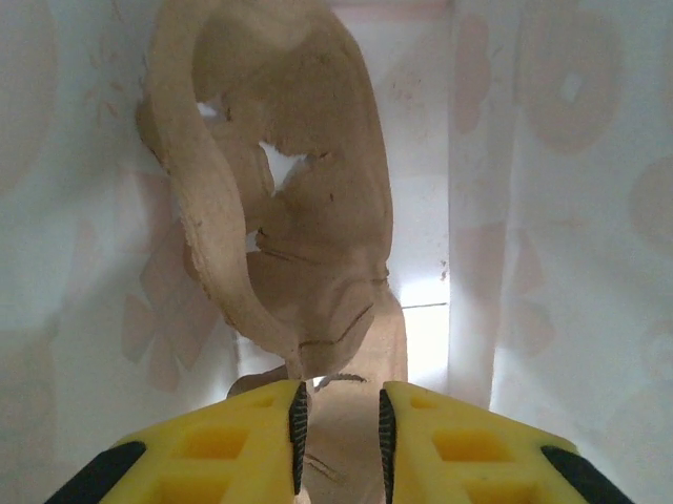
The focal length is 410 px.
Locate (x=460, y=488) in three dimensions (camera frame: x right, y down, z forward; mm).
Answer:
(16, 31, 54)

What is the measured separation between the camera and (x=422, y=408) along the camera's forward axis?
0.247ft

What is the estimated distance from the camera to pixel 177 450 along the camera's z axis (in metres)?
0.063

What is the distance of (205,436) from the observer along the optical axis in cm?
7.0

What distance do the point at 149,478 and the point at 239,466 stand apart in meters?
0.012

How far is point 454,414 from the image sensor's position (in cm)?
7.3

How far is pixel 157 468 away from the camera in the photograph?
5.8 cm

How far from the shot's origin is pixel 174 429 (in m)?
0.068

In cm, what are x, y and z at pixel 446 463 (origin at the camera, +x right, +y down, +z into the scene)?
(1.6, 3.1, 5.9)

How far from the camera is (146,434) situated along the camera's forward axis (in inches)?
2.62

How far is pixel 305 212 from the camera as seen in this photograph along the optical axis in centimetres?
10.4

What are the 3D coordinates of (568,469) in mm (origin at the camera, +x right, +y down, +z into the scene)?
(32, 30, 56)

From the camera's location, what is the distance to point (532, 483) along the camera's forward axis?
55 millimetres
